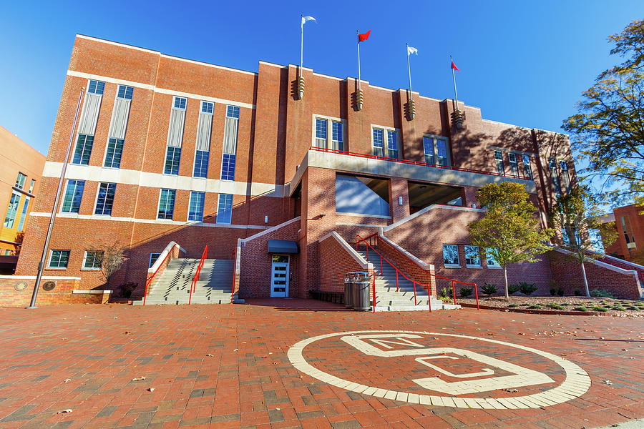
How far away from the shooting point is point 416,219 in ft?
60.0

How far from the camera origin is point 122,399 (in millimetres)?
2969

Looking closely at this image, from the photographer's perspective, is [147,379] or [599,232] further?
[599,232]

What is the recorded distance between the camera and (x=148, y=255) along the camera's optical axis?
20484 mm

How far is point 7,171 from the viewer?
1265 inches

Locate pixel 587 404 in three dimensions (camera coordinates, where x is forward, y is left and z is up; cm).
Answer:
(288, -268, -192)

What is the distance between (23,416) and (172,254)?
16.9 meters

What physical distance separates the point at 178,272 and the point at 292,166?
12.8 meters

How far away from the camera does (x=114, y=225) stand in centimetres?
2031

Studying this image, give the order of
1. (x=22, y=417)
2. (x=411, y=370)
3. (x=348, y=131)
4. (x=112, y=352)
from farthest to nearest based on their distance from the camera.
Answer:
(x=348, y=131)
(x=112, y=352)
(x=411, y=370)
(x=22, y=417)

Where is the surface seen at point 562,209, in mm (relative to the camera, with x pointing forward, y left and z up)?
(25609, -21584, 418)

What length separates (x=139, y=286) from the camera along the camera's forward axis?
64.8 feet

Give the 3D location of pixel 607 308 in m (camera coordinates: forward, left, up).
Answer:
(11.36, -11.37, -3.75)

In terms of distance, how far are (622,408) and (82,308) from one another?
16.2 m

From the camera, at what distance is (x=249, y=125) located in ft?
82.9

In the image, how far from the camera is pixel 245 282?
18.1 metres

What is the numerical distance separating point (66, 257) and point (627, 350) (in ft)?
88.6

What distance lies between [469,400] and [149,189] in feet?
79.5

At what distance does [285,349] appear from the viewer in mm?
5051

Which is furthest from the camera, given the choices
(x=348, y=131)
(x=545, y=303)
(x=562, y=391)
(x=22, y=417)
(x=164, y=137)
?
(x=348, y=131)

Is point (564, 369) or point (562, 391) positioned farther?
point (564, 369)

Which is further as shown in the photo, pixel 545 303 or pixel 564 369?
pixel 545 303

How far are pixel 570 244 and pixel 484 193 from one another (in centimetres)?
783
